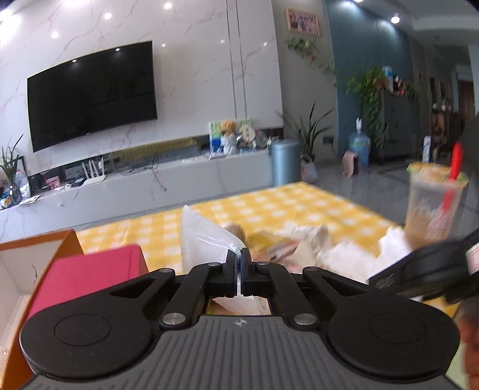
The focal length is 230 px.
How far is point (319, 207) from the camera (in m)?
0.491
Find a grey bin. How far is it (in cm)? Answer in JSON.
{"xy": [285, 151], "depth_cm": 155.6}
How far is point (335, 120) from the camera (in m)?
2.134
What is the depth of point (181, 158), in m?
1.697
